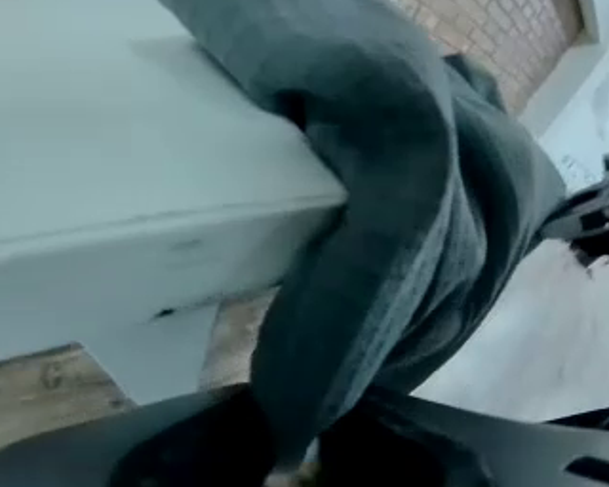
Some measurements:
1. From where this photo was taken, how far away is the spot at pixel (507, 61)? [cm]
103.1 cm
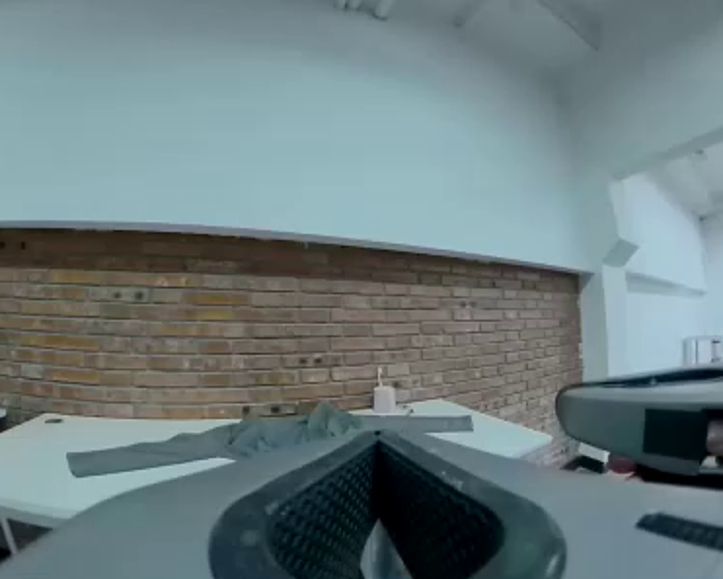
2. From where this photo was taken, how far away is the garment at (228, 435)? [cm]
77.6 cm
